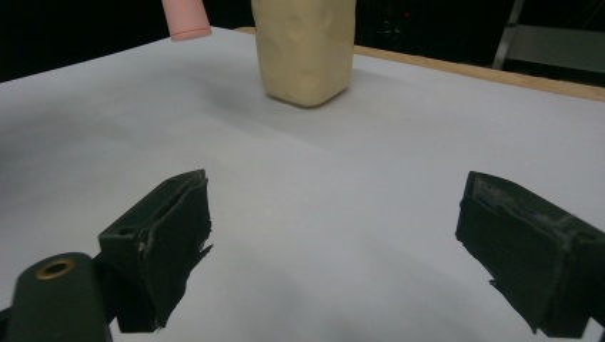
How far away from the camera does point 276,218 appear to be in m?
0.208

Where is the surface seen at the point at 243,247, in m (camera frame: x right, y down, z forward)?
(-0.036, 0.047, 0.191)

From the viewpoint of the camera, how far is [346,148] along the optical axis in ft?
0.877

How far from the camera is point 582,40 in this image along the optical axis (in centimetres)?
126.2

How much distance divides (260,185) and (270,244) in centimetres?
5.7

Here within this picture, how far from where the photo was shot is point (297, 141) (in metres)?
0.280

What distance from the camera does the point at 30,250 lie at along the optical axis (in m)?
0.196

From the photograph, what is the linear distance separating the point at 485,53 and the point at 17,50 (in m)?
1.712

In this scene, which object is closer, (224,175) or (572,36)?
(224,175)

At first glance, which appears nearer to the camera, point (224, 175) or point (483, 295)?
point (483, 295)

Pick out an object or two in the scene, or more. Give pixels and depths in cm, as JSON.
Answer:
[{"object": "brush handle", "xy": [187, 17], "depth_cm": 23.2}, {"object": "beige container", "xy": [307, 49], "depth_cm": 28.2}]

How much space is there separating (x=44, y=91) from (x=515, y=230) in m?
0.525

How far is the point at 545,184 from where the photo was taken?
0.220 metres

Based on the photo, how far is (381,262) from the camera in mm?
177

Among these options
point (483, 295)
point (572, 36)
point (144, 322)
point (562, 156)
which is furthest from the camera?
point (572, 36)

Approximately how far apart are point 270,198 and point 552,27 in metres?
1.650

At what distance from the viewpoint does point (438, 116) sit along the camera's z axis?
12.00 inches

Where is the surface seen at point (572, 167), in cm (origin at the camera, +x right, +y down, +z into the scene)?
(20.5, -0.2, 23.2)
